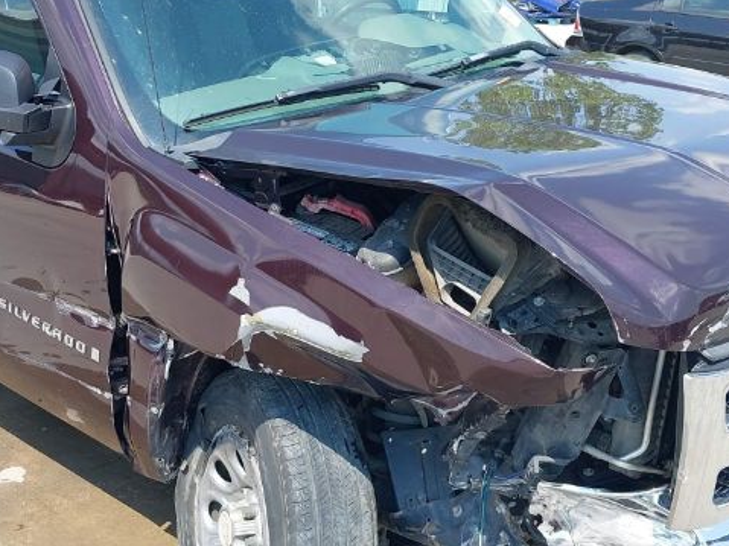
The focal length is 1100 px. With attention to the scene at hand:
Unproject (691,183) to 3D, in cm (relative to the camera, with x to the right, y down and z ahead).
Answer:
(74, -20, 252)

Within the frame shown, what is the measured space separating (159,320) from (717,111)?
1646 mm

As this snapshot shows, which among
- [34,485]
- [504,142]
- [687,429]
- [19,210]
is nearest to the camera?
[687,429]

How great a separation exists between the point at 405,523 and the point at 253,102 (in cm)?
123

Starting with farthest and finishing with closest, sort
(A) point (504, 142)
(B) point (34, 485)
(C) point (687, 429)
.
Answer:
(B) point (34, 485)
(A) point (504, 142)
(C) point (687, 429)

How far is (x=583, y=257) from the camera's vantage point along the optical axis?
2.22m

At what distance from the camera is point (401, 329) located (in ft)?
7.56

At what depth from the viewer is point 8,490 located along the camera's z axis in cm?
402

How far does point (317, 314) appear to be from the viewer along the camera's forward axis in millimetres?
2418

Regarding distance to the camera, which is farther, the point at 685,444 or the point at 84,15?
the point at 84,15

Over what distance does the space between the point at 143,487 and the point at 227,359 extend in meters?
1.64

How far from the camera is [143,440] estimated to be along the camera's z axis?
2996 millimetres

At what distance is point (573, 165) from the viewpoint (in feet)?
8.33

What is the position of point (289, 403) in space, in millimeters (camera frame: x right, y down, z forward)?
(-182, 319, 2672)

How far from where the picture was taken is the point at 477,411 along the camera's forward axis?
240 cm

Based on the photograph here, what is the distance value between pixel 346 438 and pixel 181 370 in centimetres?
51

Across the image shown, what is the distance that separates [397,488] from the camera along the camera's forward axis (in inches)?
110

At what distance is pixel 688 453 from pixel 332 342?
2.54ft

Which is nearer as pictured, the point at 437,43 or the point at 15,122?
the point at 15,122

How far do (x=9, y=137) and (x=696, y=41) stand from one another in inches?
353

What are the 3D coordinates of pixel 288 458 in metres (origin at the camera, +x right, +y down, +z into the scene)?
(-0.18, 0.45, 2.63)

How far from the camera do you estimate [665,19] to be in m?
11.1

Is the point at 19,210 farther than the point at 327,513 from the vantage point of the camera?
Yes
